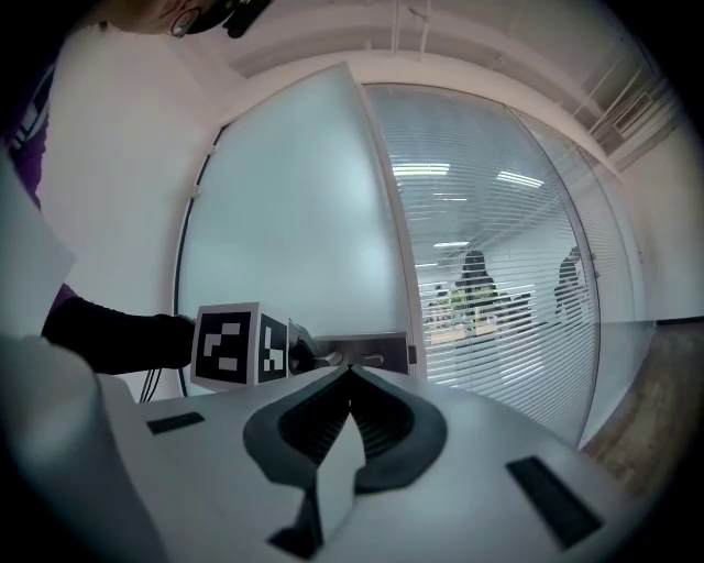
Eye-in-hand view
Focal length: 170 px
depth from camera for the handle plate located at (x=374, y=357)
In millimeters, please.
246 mm.
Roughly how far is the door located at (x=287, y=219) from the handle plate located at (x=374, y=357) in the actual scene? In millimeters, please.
501 mm.
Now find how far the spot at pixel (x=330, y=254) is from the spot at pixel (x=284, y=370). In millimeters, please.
383 mm.
